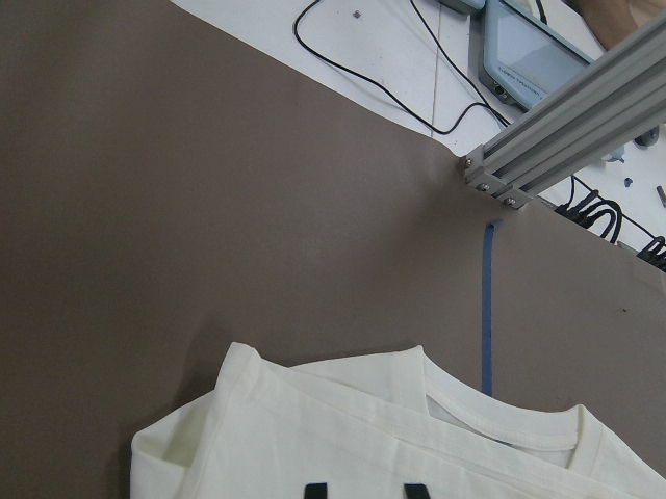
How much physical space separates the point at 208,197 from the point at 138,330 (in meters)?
0.096

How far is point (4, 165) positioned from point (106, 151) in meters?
0.053

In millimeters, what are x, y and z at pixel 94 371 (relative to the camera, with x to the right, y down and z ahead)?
(-120, 60, 242)

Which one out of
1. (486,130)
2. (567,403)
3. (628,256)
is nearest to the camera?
(567,403)

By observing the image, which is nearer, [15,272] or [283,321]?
[15,272]

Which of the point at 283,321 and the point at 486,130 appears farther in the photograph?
the point at 486,130

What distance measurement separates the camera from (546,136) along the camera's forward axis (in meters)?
0.374

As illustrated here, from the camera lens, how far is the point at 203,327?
0.911ft

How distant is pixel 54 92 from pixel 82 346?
0.155m

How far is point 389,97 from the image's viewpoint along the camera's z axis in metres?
0.609

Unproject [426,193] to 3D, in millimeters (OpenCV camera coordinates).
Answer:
(79, -50, 413)

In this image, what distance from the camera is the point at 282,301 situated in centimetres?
30.8

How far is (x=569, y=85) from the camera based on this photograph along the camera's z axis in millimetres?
353

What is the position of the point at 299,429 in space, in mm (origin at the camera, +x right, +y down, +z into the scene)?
(-20, 103, 281)

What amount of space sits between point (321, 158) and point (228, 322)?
0.496ft

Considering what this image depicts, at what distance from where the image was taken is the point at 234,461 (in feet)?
0.844

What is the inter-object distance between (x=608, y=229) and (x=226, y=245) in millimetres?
485

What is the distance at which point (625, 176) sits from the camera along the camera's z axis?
84.9cm

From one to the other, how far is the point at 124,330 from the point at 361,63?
1.547 ft

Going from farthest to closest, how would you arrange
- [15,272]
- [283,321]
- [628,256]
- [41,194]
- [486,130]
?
[486,130]
[628,256]
[283,321]
[41,194]
[15,272]

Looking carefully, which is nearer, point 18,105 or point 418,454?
point 18,105

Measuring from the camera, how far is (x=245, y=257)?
1.008ft

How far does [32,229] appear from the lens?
0.254 metres
